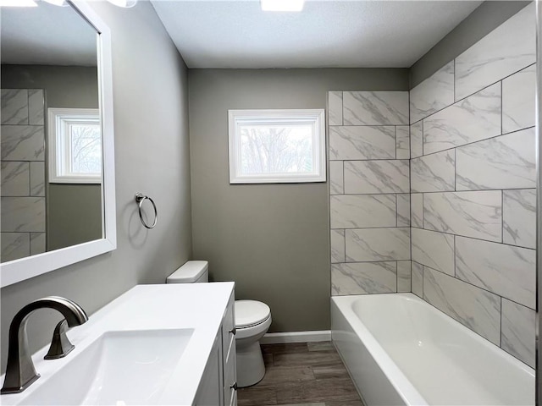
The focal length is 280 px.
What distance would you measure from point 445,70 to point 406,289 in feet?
6.29

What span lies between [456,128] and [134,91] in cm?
211

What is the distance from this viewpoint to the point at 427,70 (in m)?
2.35

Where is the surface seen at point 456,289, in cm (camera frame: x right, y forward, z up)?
(135, 202, -63)

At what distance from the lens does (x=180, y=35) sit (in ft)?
6.73

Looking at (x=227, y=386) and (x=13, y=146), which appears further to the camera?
(x=227, y=386)

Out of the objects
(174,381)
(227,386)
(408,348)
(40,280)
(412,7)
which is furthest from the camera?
(408,348)

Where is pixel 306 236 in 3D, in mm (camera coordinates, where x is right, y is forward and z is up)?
(332, 2611, -316)

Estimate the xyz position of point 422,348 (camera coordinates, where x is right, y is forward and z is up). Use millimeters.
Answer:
(1210, 2215, -1169)

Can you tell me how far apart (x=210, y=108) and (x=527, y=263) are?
8.25ft

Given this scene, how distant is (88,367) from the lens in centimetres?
83

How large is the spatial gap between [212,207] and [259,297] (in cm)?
95

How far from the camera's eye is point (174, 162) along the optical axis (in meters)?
2.09

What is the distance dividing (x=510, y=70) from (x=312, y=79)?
148cm

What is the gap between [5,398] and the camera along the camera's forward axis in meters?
0.61

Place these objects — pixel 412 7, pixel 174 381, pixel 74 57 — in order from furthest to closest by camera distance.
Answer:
pixel 412 7, pixel 74 57, pixel 174 381

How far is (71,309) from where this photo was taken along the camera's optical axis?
0.64 m

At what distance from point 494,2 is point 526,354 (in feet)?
6.65

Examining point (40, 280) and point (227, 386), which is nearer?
point (40, 280)

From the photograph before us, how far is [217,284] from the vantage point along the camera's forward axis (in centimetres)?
142

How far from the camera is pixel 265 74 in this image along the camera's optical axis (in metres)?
2.58

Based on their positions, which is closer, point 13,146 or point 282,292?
point 13,146

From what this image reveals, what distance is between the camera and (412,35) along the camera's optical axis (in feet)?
6.94
